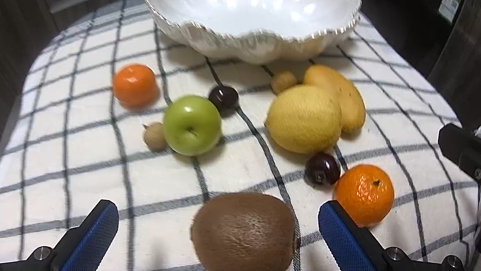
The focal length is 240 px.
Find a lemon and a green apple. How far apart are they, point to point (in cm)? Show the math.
Lemon: at (304, 116), depth ≈ 16.8 cm
Green apple: at (191, 121), depth ≈ 18.2 cm
Difference in the image plane ≈ 8.2 cm
Depth difference = 18.2 − 16.8 = 1.4 cm
Straight-line distance = √(difference in the image plane² + depth difference²) = √(8.2² + 1.4²) = 8.3 cm
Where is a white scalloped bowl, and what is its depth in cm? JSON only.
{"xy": [251, 10], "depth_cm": 35.5}
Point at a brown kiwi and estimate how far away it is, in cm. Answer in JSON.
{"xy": [242, 234], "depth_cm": 12.0}
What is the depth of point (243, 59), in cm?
24.1
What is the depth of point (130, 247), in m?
0.162
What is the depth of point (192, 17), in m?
0.337
